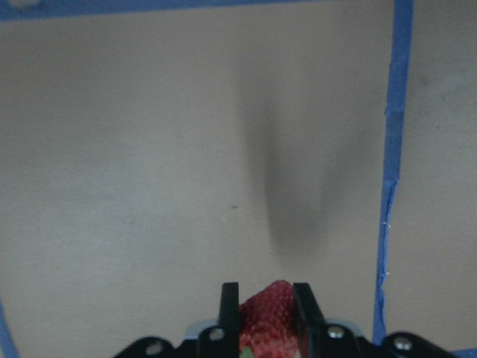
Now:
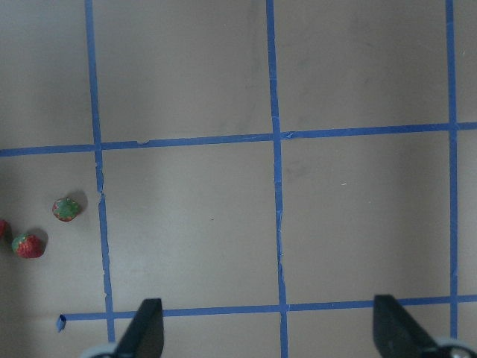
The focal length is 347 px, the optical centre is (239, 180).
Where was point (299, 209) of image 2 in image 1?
[434, 176]
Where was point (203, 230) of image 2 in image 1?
[213, 231]
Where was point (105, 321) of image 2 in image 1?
out of view
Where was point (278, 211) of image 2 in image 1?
[387, 181]
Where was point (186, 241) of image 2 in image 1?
[174, 255]
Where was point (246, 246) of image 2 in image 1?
[309, 258]
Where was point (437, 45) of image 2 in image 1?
out of view
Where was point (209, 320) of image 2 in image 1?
out of view
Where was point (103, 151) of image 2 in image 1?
out of view
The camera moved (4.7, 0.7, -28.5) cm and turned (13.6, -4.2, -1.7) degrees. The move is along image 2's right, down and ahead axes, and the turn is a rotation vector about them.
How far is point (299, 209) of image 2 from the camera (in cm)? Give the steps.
Same point in image 1: (434, 176)
Lens distortion: small
Without the rotation = (434, 176) rotated by (-13.6, 4.2, 1.7) degrees = (474, 268)
Shift in x = 474 - 299 = 175 px
Pixels from centre = 474 - 239 = 235 px
Depth = (focal length · move right - pixels from centre · move ahead) / shift = (347 · 4.7 - 235 · (-28.5)) / 175 = (1630.9 - (-6697.5)) / 175 = 8328.4 / 175 = 47.6 cm
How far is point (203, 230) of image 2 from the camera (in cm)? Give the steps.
Same point in image 1: (213, 231)
Lens distortion: small
Without the rotation = (213, 231) rotated by (-13.6, 4.2, 1.7) degrees = (235, 319)
Shift in y = 319 - 230 = 89 px
Pixels from centre = 319 - 180 = 139 px
Depth = (focal length · move down - pixels from centre · move ahead) / shift = (347 · 0.7 - 139 · (-28.5)) / 89 = (242.9 - (-3961.5)) / 89 = 4204.4 / 89 = 47.2 cm
